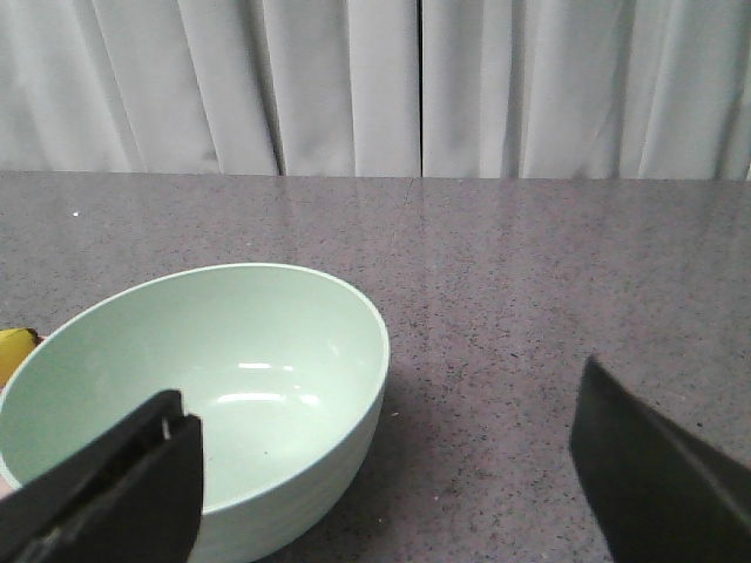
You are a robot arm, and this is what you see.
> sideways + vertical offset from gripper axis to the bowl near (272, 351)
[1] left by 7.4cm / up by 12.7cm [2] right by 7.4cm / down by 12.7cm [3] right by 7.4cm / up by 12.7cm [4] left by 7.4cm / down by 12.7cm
4
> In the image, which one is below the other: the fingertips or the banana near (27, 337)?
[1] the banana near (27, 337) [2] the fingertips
2
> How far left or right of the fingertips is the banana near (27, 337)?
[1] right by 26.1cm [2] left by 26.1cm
2
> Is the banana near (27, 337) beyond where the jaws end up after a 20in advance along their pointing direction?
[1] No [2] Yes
1
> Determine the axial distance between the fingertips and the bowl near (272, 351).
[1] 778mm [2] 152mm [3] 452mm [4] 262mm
4
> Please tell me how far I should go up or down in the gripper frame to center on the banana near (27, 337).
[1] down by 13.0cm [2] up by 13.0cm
1
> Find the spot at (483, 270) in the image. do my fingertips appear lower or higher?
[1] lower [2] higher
1
